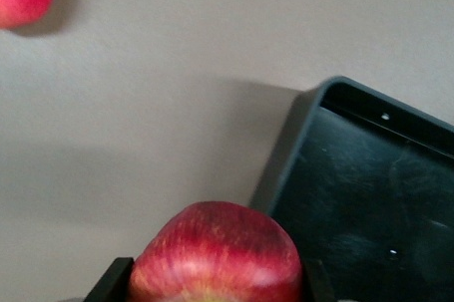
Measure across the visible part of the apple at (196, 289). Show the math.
Physical size: about 6.0 cm
Edge pixels: (128, 289), (300, 289)
Size in the image = 300 - 128 = 172 px
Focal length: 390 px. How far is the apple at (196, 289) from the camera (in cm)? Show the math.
Depth = focal length * physical size / size in the image = 390 * 6.0 / 172 = 13.6 cm
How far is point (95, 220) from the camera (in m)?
0.352
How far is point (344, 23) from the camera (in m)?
0.343
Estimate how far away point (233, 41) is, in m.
0.339
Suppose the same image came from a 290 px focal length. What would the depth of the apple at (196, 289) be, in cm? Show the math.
Depth = focal length * physical size / size in the image = 290 * 6.0 / 172 = 10.1 cm
